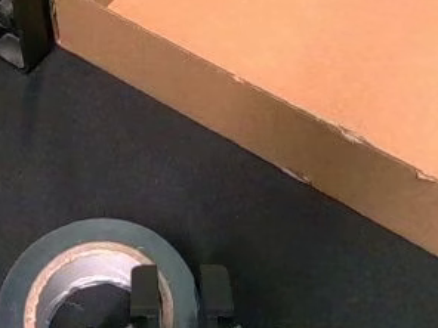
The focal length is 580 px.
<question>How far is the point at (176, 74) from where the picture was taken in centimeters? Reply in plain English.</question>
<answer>The depth at the point at (176, 74) is 22 centimetres.</answer>
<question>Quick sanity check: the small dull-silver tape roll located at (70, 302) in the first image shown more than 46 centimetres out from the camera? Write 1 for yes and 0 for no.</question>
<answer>0</answer>
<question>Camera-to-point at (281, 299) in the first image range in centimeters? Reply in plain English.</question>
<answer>Seen from the camera, the point at (281, 299) in the first image lies at a depth of 20 centimetres.</answer>
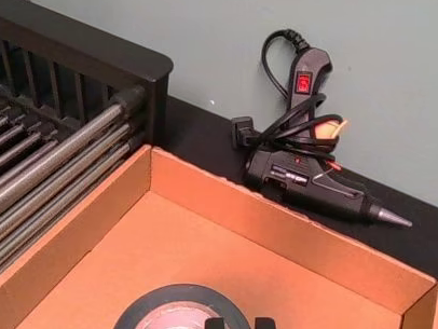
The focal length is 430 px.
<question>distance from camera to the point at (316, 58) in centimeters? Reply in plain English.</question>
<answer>The z-distance from the camera to the point at (316, 58) is 30 centimetres.</answer>
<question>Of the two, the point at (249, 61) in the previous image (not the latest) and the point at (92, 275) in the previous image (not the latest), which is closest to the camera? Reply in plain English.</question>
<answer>Measured from the camera, the closer of the point at (249, 61) in the previous image (not the latest) and the point at (92, 275) in the previous image (not the latest) is the point at (92, 275) in the previous image (not the latest).</answer>
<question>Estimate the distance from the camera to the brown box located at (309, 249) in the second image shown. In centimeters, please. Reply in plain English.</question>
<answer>The z-distance from the camera to the brown box located at (309, 249) in the second image shown is 26 centimetres.</answer>
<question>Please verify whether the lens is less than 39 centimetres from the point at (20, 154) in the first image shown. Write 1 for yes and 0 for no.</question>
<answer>1</answer>
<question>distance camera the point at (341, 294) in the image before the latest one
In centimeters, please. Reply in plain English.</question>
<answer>The depth of the point at (341, 294) in the image before the latest one is 21 centimetres.</answer>
